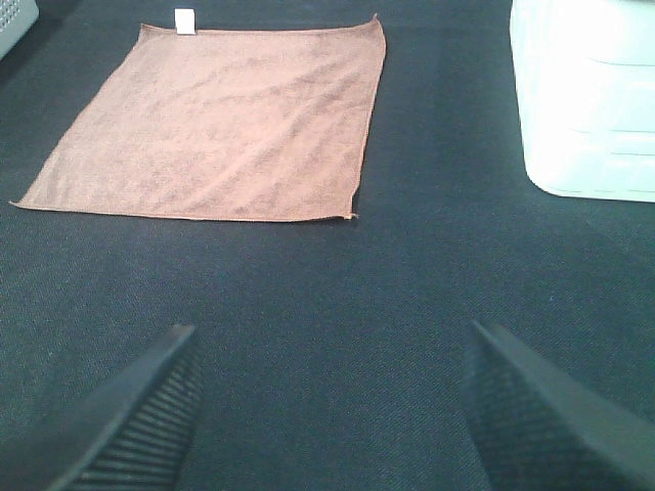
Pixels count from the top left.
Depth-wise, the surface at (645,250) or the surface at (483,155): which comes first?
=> The surface at (645,250).
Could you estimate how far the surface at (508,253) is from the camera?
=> Around 43.1cm.
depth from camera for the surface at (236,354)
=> Around 38.7cm.
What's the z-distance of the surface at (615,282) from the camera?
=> Around 40.7cm.
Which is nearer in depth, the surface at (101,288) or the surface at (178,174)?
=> The surface at (101,288).
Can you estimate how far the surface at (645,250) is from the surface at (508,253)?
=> Around 10.9cm.
